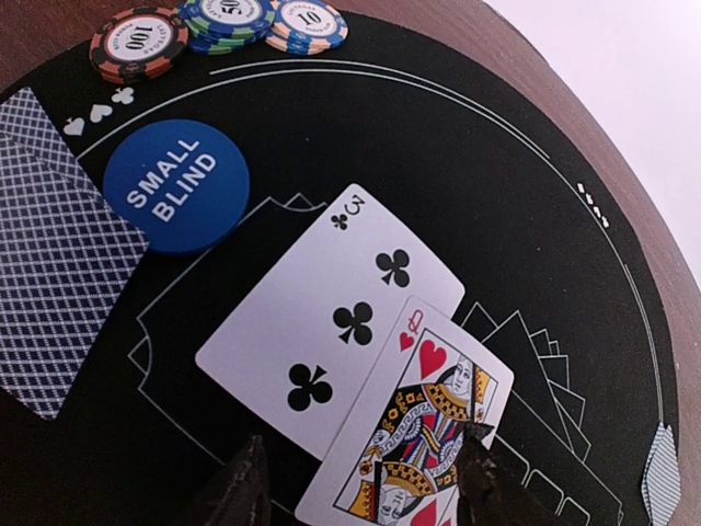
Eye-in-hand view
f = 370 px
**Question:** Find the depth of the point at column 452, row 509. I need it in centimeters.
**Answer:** Somewhere near 11.3 cm.

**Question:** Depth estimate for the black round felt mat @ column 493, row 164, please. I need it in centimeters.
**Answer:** That's 18.1 cm.

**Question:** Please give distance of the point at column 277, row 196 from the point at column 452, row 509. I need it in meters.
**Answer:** Best guess: 0.130 m.

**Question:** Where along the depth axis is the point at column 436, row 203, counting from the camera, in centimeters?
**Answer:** 15.4 cm, roughly.

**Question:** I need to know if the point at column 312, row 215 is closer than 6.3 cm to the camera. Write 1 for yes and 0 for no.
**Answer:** 0

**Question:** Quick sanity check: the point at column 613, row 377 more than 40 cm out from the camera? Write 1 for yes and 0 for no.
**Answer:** 0

